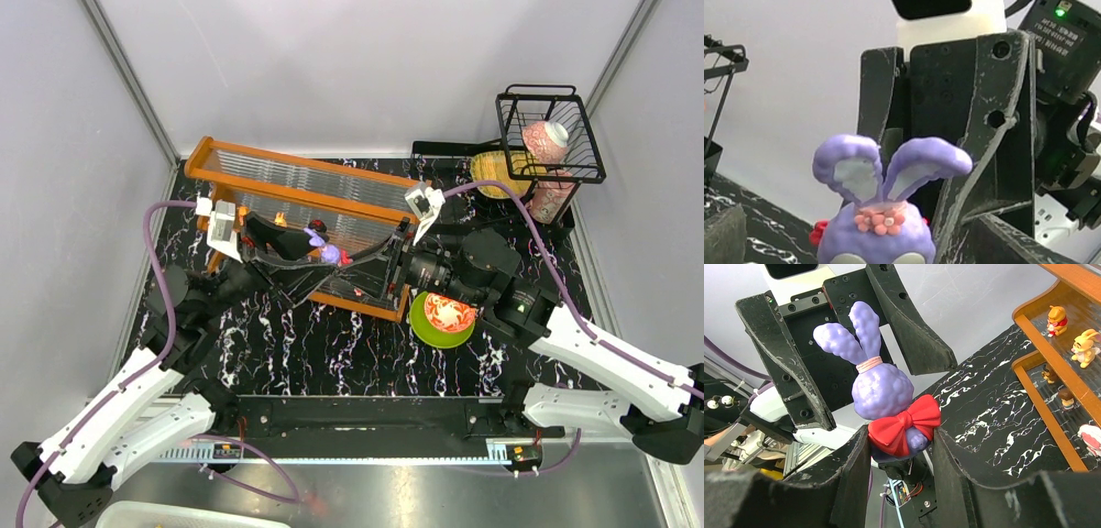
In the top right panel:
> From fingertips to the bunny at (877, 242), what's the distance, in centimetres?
2.1
